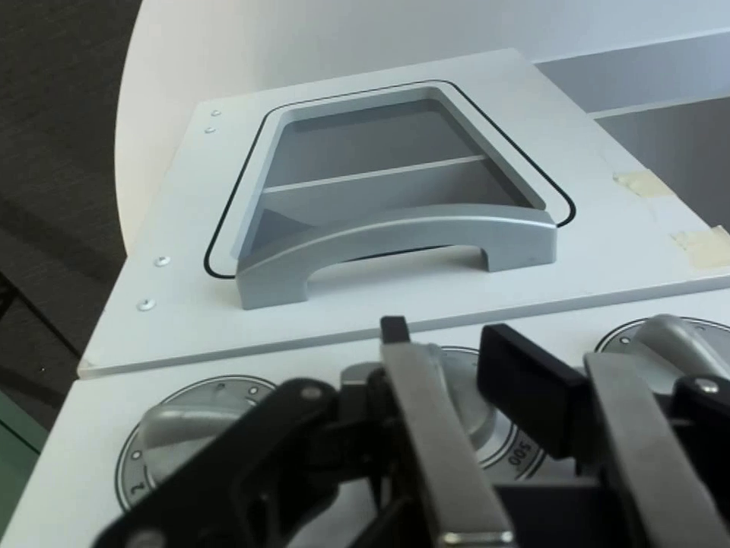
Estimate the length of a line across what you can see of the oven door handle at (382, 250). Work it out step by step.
True size ≈ 12.0 cm
Edge pixels: (236, 273), (554, 224)
Size in pixels = √((554 - 236)² + (273 - 224)²) = 322 px
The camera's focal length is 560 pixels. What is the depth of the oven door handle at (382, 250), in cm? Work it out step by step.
Depth = focal length · true size / size in pixels = 560 · 12.0 / 322 = 20.9 cm
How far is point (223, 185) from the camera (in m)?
0.313
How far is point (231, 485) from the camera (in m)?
0.087
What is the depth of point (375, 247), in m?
0.208
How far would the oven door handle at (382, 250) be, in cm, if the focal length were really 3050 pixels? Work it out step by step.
Depth = focal length · true size / size in pixels = 3050 · 12.0 / 322 = 113.7 cm
